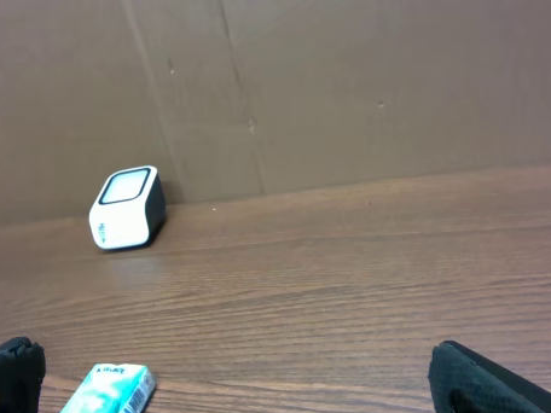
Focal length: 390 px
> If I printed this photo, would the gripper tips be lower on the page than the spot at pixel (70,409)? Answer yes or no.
No.
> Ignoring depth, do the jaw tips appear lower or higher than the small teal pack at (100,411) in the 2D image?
The jaw tips are higher in the 2D image.
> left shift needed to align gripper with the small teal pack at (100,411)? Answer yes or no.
Yes.
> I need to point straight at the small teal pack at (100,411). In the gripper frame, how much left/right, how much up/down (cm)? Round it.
It's 11 centimeters left and 18 centimeters down.
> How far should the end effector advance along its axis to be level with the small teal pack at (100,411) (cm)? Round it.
Estimated 13 centimeters.
